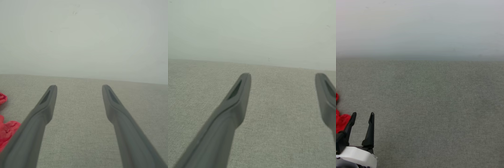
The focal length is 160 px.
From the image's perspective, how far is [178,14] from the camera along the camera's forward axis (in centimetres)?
66.8

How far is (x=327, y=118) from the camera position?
0.263 feet

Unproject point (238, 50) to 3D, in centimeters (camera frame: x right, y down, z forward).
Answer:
(-5.5, -14.0, 68.1)

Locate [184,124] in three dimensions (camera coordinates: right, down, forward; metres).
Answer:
(-0.120, 0.072, 0.325)

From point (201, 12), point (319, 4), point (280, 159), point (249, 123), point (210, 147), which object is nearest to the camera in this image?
point (210, 147)

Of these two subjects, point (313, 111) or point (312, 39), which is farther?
point (312, 39)

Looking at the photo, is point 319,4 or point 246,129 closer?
point 246,129

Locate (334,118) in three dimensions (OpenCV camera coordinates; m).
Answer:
(0.039, 0.017, 0.074)

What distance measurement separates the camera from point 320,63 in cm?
61.0

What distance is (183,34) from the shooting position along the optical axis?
2.334 ft

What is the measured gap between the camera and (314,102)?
0.337 m

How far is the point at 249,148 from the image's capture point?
269 mm

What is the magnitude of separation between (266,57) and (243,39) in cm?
11.7

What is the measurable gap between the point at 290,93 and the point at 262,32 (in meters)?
0.329

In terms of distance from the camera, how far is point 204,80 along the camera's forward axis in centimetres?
44.0

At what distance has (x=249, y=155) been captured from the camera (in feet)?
0.854

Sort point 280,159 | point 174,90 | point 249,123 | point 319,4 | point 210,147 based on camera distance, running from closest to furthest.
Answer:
point 210,147 → point 280,159 → point 249,123 → point 174,90 → point 319,4

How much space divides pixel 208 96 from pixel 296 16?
398 mm

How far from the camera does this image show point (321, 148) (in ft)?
0.833

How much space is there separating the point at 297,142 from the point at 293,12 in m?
0.447

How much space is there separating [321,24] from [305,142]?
1.434 feet

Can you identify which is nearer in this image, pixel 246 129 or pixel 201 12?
pixel 246 129

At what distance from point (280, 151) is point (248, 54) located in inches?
18.98
